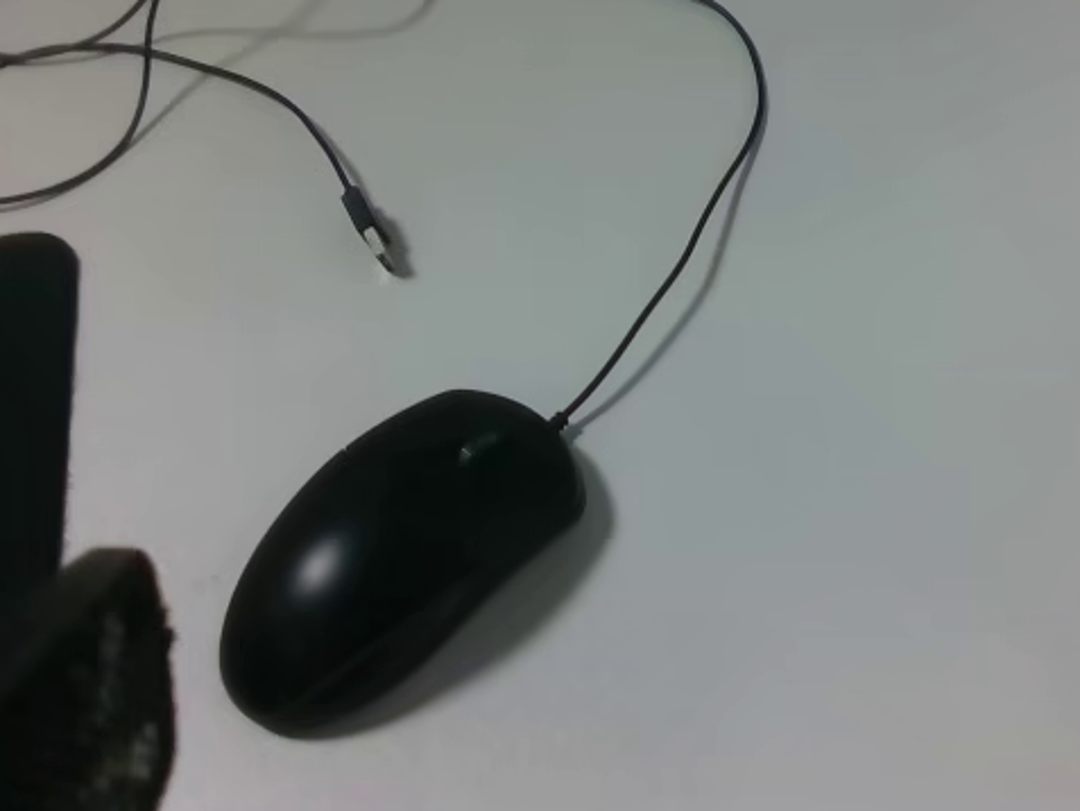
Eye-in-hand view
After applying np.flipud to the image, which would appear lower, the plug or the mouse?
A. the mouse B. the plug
B.
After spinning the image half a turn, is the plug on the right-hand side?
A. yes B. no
A.
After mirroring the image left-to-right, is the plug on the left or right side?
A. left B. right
B.
